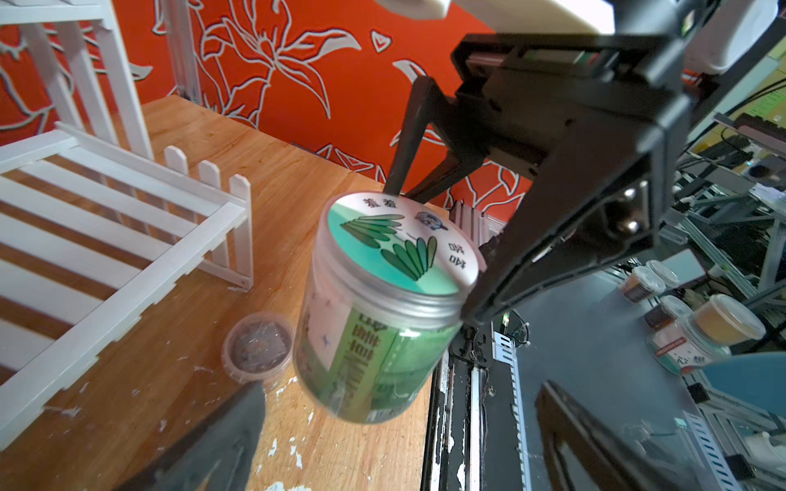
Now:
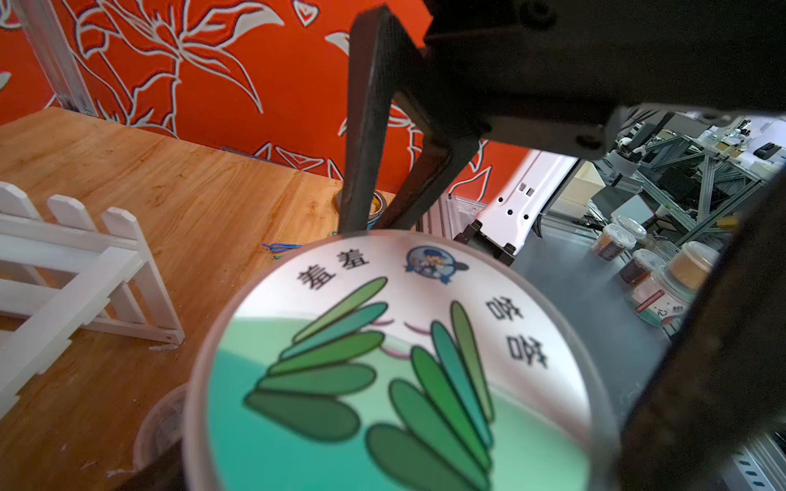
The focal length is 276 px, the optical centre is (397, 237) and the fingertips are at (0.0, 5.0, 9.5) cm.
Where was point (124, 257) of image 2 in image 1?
[237, 211]
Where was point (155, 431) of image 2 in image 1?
[235, 342]
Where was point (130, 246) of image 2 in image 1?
[241, 203]
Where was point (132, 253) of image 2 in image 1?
[242, 208]
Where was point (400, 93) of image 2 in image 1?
[433, 123]
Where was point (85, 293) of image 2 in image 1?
[213, 229]
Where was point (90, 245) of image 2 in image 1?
[216, 199]
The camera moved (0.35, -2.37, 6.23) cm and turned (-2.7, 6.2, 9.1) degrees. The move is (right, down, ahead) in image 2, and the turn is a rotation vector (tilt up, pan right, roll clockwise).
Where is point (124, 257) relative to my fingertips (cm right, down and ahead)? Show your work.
Same point in image 1: (237, 211)
Lens distortion: small
Corrected for the turn = (237, 211) rotated by (2.7, -6.2, -9.1) degrees = (190, 226)
Parallax in x = 190 - 124 = 66 px
Pixels from centre = 190 - 397 = -207 px
Depth = (focal length × move right - pixels from centre × move ahead) / parallax = (276 × 0.35 - (-207) × 6.23) / 66 = (96.6 - (-1289.61)) / 66 = 1386.21 / 66 = 21.0 cm
Right of the camera ≈ -20.9 cm
Down from the camera ≈ 1.4 cm
From the fingertips = (right, down, depth) - fingertips = (-20.9, 1.4, 21.0) - (0.0, 5.0, 9.5) = (-20.9, -3.6, 11.5) cm
Would closing now pinch that exact spot? no
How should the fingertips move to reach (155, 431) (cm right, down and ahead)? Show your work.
Same point in image 1: (235, 342)
Lens distortion: small
Corrected for the turn = (235, 342) rotated by (2.7, -6.2, -9.1) degrees = (215, 362)
Parallax in y = 362 - 431 = -69 px
Pixels from centre = 362 - 237 = 125 px
Depth = (focal length × move down - pixels from centre × move ahead) / parallax = (276 × (-2.37) - 125 × 6.23) / (-69) = (-654.12 - 778.75) / (-69) = -1432.87 / (-69) = 20.8 cm
Right of the camera ≈ -18.3 cm
Down from the camera ≈ 13.8 cm
From the fingertips = (right, down, depth) - fingertips = (-18.3, 13.8, 20.8) - (0.0, 5.0, 9.5) = (-18.3, 8.8, 11.3) cm
Would closing now pinch that exact spot? no
